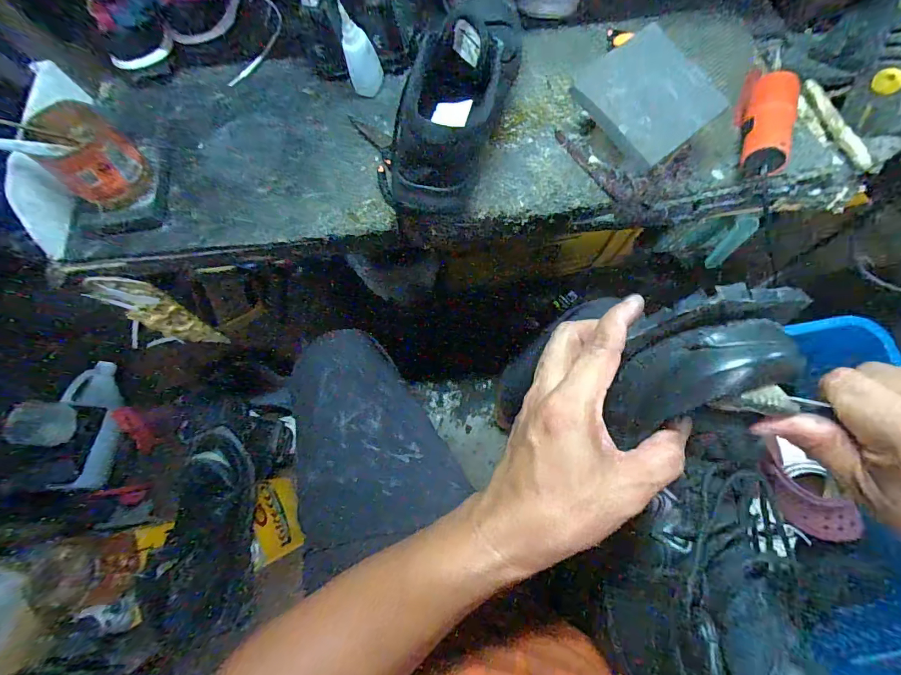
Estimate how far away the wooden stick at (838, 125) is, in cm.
45.6
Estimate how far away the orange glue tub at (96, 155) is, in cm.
40.2
